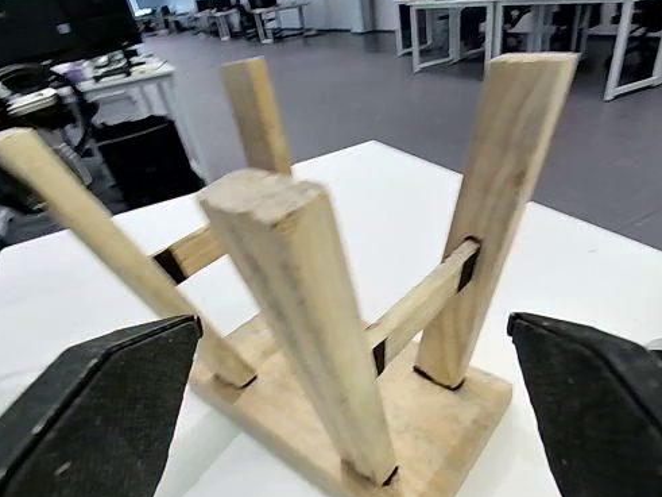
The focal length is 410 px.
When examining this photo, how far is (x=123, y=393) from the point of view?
0.071 meters

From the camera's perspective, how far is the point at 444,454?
24.0 centimetres

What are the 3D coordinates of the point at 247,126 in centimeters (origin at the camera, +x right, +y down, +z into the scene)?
(-4.9, -7.2, 26.0)

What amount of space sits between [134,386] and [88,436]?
1.3 cm

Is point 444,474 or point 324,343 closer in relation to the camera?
point 324,343

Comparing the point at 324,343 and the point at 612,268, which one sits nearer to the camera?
the point at 324,343

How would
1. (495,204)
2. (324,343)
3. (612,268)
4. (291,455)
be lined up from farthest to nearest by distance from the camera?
(612,268) > (291,455) > (495,204) > (324,343)

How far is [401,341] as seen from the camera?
0.178 meters

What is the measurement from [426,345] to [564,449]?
205 millimetres

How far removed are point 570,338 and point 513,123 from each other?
0.417 ft

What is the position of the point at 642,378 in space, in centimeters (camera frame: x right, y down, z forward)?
(4.7, 2.0, 5.8)

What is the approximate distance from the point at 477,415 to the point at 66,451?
0.845 ft

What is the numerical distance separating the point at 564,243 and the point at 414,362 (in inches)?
10.54

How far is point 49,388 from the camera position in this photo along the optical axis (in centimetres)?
6.3

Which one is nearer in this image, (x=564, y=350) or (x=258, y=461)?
(x=564, y=350)

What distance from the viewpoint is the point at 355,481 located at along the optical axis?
23.3 centimetres

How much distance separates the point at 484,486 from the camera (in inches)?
9.46

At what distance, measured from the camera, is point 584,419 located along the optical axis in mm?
66

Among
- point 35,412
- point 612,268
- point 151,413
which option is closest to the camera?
point 35,412

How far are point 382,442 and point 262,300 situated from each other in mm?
113

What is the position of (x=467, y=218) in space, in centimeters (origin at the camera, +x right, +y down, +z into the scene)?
(7.1, -1.6, 21.2)

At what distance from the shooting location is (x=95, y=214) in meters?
0.217

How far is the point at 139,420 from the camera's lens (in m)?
0.074
